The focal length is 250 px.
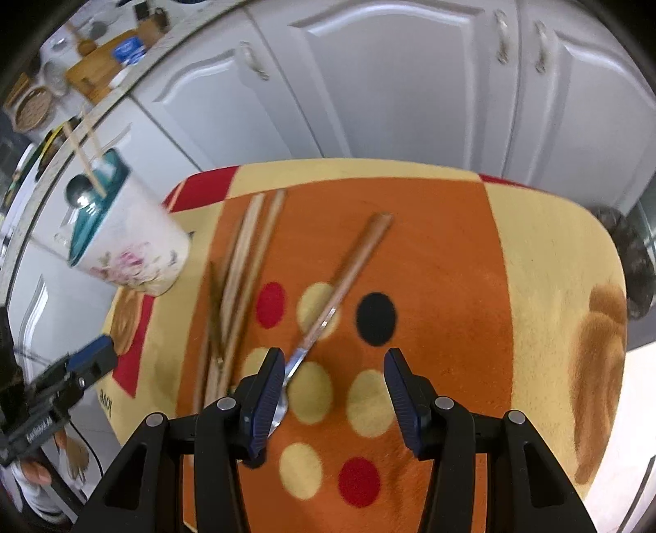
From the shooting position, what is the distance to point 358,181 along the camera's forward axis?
20.6cm

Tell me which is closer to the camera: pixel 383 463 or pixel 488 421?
pixel 488 421

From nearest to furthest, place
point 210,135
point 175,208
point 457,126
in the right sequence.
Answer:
point 175,208 < point 457,126 < point 210,135

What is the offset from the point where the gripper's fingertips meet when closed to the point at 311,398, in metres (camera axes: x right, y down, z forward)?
(-0.013, 0.032, 0.023)

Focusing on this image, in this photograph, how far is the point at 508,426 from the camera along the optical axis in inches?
2.29

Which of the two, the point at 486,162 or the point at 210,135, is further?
the point at 210,135

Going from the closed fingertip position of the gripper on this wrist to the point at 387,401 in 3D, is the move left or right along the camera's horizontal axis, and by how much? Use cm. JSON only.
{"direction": "right", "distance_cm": 3.3}

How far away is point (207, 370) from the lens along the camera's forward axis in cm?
18.3

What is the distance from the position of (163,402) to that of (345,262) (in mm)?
216

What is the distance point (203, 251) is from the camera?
0.24 meters

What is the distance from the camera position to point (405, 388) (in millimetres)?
86

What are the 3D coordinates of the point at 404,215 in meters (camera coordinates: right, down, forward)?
(0.056, -0.057, 0.179)

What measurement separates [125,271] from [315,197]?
0.20 meters

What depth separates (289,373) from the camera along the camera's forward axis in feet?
0.53

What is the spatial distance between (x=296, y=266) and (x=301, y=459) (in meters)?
0.14

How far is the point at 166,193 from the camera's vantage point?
62.2 cm

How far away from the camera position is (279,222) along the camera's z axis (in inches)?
8.54

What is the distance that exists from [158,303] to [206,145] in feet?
1.98

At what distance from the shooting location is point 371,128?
460 mm

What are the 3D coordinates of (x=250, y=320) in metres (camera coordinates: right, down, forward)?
(-0.062, 0.023, 0.188)

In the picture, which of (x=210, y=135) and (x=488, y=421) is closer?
(x=488, y=421)

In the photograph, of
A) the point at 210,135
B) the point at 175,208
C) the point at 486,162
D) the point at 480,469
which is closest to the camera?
the point at 480,469

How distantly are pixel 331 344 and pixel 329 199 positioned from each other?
0.12 meters

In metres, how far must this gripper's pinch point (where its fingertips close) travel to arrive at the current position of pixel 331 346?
0.03

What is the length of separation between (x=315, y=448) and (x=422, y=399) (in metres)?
0.10

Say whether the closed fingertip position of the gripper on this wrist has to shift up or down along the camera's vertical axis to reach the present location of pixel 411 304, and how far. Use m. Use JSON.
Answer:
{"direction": "up", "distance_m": 0.028}

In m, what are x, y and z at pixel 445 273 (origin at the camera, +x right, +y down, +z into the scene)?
(0.076, -0.012, 0.154)
